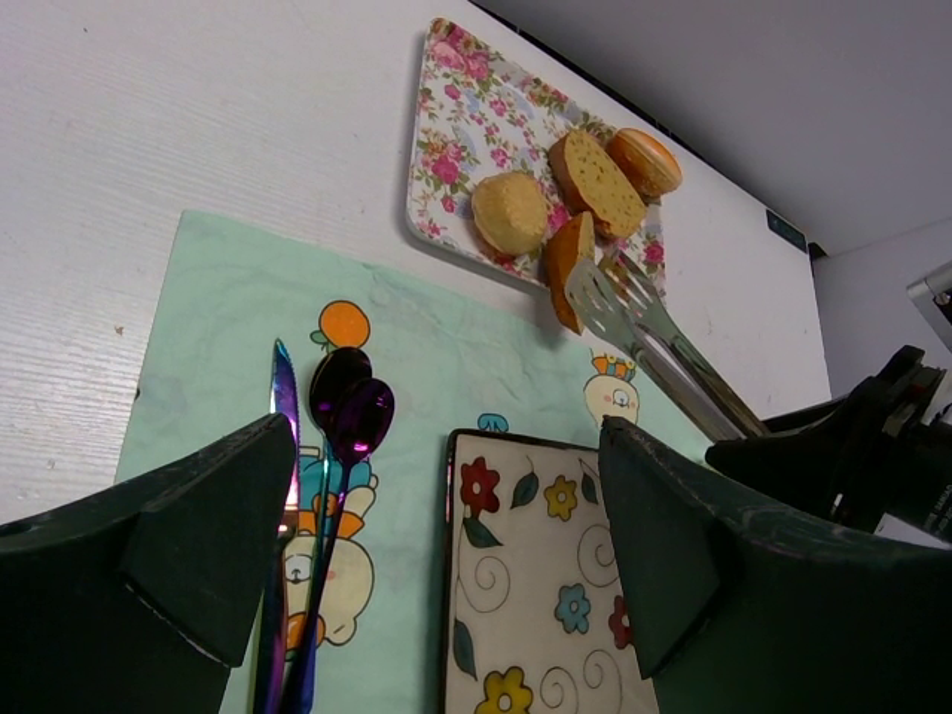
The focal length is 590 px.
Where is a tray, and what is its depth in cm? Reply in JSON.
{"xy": [491, 118], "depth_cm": 51.6}
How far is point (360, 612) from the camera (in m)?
0.348
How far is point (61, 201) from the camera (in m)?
0.309
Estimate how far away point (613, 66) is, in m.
0.644
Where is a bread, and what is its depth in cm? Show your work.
Position in the image: (592, 185)
Opposite edges: (556, 142), (631, 233)
Apparent size = √((631 - 556)² + (233 - 142)²) = 118 px
True size ≈ 11.0 cm
Depth = focal length · true size / apparent size = 590 · 11.0 / 118 = 55.0 cm
